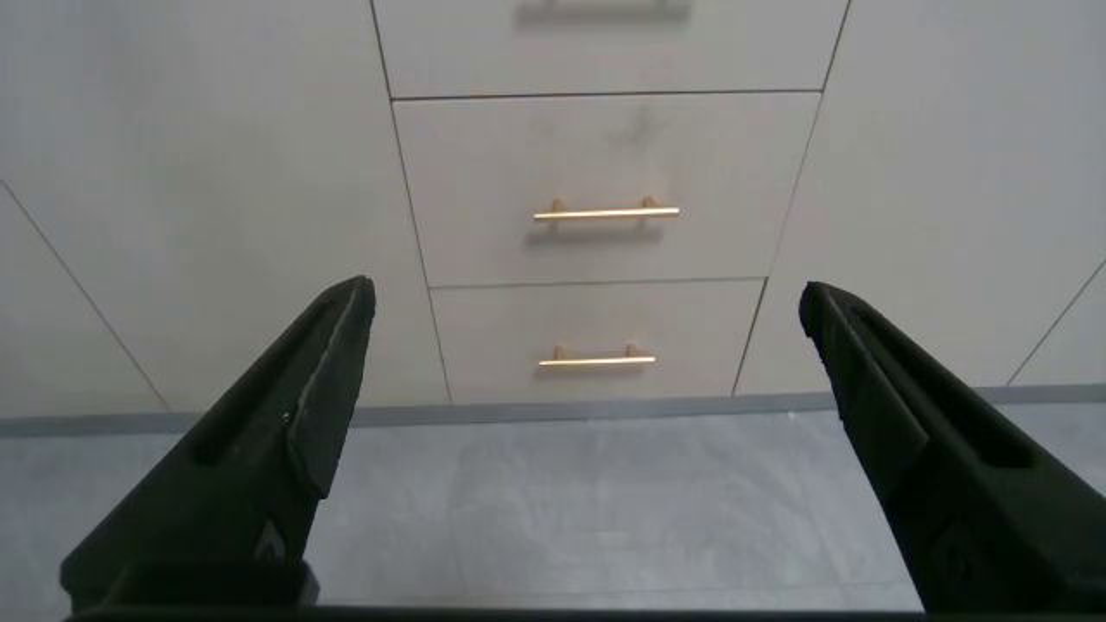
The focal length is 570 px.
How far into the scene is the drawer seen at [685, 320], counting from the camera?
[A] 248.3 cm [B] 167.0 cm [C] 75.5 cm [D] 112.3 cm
[C] 75.5 cm

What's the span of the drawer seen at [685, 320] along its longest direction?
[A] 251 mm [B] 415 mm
[B] 415 mm

